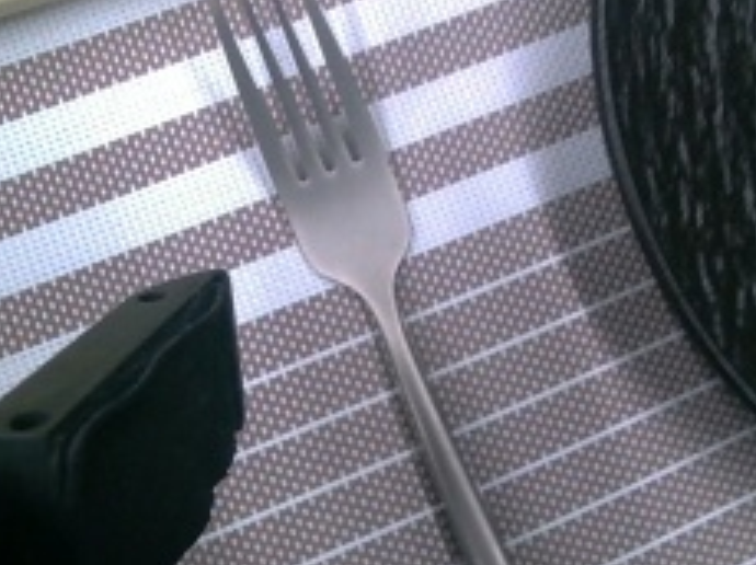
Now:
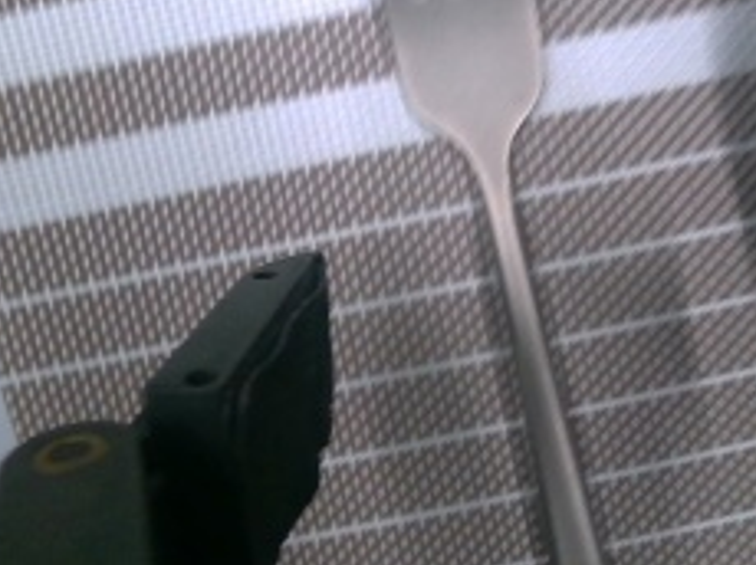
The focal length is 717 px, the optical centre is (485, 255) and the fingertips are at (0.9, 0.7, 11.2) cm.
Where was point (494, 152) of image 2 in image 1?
[381, 289]
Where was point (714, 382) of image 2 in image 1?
[596, 439]
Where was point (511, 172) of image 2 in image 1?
[397, 301]
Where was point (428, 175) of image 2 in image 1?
[334, 316]
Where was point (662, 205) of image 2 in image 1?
[521, 306]
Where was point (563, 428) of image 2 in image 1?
[476, 499]
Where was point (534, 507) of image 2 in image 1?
out of view
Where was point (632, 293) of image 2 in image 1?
[512, 380]
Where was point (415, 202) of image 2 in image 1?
[326, 339]
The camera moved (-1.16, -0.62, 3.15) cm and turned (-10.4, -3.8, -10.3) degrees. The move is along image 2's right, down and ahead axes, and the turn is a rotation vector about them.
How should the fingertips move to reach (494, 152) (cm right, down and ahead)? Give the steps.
Same point in image 1: (381, 289)
Lens distortion: small
With the camera's turn undone = (381, 289) rotated by (10.4, 3.8, 10.3) degrees = (436, 144)
Disparity in x = 436 - 494 = -58 px
Pixels from centre = 436 - 485 = -49 px
Depth = (focal length × move right - pixels from centre × move ahead) / disparity = (717 × (-1.16) - (-49) × 3.15) / (-58) = (-831.72 - (-154.35)) / (-58) = -677.37 / (-58) = 11.7 cm
Right of the camera = (x - centre x) × depth / focal length = (494 - 485) × 11.7 / 717 = 0.1 cm
Down from the camera = (y - centre y) × depth / focal length = (152 - 255) × 11.7 / 717 = -1.7 cm
From the fingertips = (right, down, depth) - fingertips = (0.1, -1.7, 11.7) - (0.9, 0.7, 11.2) = (-0.8, -2.4, 0.5) cm
Would the fingertips close on that exact spot? no
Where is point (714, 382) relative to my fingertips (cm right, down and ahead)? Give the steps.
Same point in image 1: (596, 439)
Lens distortion: small
With the camera's turn undone = (596, 439) rotated by (10.4, 3.8, 10.3) degrees = (618, 327)
Disparity in x = 618 - 714 = -96 px
Pixels from centre = 618 - 485 = 133 px
Depth = (focal length × move right - pixels from centre × move ahead) / disparity = (717 × (-1.16) - 133 × 3.15) / (-96) = (-831.72 - 418.95) / (-96) = -1250.67 / (-96) = 13.0 cm
Right of the camera = (x - centre x) × depth / focal length = (714 - 485) × 13.0 / 717 = 4.2 cm
Down from the camera = (y - centre y) × depth / focal length = (382 - 255) × 13.0 / 717 = 2.3 cm
From the fingertips = (right, down, depth) - fingertips = (4.2, 2.3, 13.0) - (0.9, 0.7, 11.2) = (3.3, 1.6, 1.8) cm
Would the fingertips close on that exact spot? no
